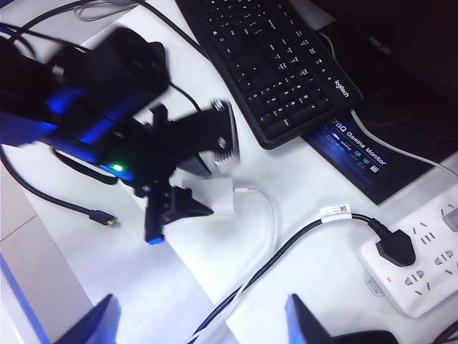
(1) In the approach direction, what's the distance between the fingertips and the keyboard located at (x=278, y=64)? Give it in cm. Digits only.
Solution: 42.3
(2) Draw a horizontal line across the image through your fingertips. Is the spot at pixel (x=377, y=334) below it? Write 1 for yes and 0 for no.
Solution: 1
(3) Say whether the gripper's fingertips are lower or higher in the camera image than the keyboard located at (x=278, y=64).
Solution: lower
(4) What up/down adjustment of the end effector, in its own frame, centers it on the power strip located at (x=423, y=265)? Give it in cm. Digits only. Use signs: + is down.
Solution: 19.8
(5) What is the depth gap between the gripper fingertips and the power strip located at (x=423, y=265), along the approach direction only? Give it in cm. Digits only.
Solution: 19.7
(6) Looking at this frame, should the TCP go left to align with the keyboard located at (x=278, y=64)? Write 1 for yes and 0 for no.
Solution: 0
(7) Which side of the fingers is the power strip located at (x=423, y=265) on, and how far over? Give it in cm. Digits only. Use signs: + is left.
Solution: -21.6
